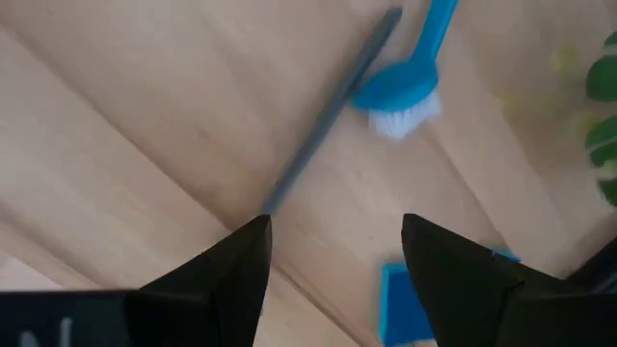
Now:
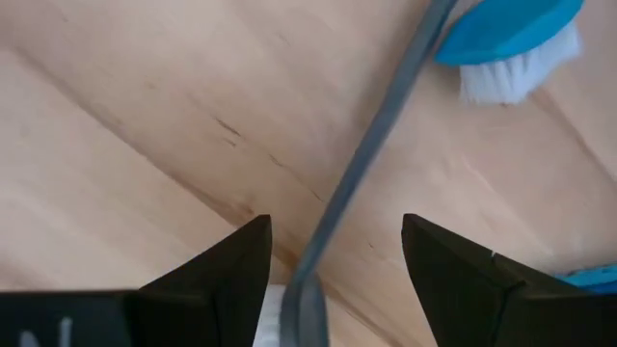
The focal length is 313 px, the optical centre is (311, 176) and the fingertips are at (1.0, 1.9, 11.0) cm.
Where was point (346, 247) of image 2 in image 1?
[282, 226]
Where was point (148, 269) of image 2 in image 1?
[139, 236]
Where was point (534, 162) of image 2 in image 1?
[419, 177]
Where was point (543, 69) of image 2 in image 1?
[413, 123]
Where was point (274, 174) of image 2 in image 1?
[234, 170]
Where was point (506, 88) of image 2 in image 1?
[393, 130]
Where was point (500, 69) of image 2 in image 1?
[390, 118]
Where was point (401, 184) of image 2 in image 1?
[325, 183]
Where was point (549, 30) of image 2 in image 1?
[419, 97]
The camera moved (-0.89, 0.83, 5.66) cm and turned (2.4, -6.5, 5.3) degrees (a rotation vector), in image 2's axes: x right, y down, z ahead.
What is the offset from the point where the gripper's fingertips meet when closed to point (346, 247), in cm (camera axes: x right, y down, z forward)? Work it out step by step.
Match in image 1: (282, 226)
Lens distortion: small
Without the rotation = (282, 226) rotated by (-2.4, 6.5, -5.3) degrees = (323, 240)
Parallax in x = 323 - 346 = -23 px
Pixels from centre = 323 - 311 = 12 px
Depth = (focal length * move right - pixels from centre * move ahead) / parallax = (313 * (-0.89) - 12 * 5.66) / (-23) = (-278.57 - 67.92) / (-23) = -346.49 / (-23) = 15.1 cm
Right of the camera = (x - centre x) * depth / focal length = (346 - 311) * 15.1 / 313 = 1.7 cm
Down from the camera = (y - centre y) * depth / focal length = (247 - 176) * 15.1 / 313 = 3.4 cm
From the fingertips = (right, down, depth) - fingertips = (1.7, 3.4, 15.1) - (1.0, 1.9, 11.0) = (0.7, 1.5, 4.1) cm
Is that point where the fingertips would close? no
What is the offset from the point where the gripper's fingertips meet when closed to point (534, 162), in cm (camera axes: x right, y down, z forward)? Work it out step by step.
Match in image 1: (419, 177)
Lens distortion: small
Without the rotation = (419, 177) rotated by (-2.4, 6.5, -5.3) degrees = (461, 178)
Parallax in x = 461 - 534 = -73 px
Pixels from centre = 461 - 311 = 150 px
Depth = (focal length * move right - pixels from centre * move ahead) / parallax = (313 * (-0.89) - 150 * 5.66) / (-73) = (-278.57 - 849) / (-73) = -1127.57 / (-73) = 15.4 cm
Right of the camera ~ 11.1 cm
Down from the camera ~ -0.7 cm
From the fingertips = (right, down, depth) - fingertips = (11.1, -0.7, 15.4) - (1.0, 1.9, 11.0) = (10.1, -2.6, 4.4) cm
Is that point where the fingertips would close? no
